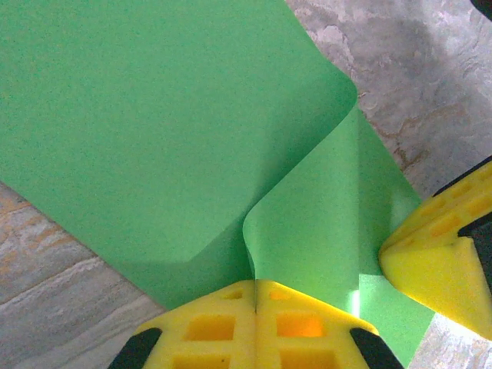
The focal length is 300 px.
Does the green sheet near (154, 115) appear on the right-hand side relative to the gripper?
No
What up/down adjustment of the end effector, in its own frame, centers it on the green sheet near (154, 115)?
The gripper's vertical error to the green sheet near (154, 115), expressed in its own frame, is 5.3cm up.
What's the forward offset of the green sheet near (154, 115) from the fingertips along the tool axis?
Counting only the direction the gripper points, the green sheet near (154, 115) is ahead of the jaw tips by 1.6cm.
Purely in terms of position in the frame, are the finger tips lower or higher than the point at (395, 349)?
In the frame, the finger tips appear higher than the point at (395, 349).
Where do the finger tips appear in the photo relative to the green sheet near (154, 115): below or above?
The finger tips appear below the green sheet near (154, 115) in the photo.
